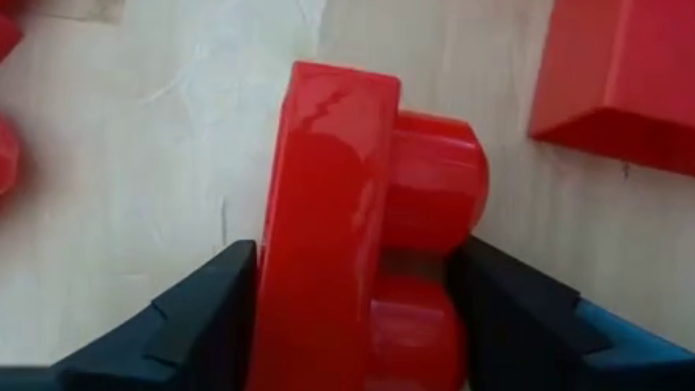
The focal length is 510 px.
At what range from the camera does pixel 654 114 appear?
0.089 m

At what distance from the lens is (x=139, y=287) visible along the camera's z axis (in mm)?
110

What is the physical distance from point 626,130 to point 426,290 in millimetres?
47

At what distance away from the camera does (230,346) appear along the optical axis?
7.8 centimetres

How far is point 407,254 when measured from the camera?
0.109m

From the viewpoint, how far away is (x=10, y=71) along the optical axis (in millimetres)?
111

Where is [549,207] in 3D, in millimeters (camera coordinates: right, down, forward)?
(44, 3, 118)

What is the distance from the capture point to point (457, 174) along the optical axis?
9.0 cm

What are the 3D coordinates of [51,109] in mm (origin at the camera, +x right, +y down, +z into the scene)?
(-69, -20, 111)

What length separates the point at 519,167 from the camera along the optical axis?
118 millimetres

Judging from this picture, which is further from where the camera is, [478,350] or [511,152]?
[511,152]

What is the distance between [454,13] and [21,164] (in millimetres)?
106

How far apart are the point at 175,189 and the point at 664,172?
10.9cm

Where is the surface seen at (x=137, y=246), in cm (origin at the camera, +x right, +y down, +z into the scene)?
(-4.7, 1.2, 11.1)

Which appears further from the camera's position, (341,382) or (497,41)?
(497,41)

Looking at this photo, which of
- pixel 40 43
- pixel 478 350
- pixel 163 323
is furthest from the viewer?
pixel 40 43

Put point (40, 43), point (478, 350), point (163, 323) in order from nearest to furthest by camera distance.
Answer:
point (163, 323)
point (478, 350)
point (40, 43)

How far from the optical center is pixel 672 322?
0.389 ft

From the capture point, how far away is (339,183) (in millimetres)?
83

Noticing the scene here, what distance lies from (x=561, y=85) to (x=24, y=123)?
0.117 m

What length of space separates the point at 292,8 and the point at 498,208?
0.214 ft

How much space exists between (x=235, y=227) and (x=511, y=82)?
7.0cm

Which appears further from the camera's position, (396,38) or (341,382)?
(396,38)
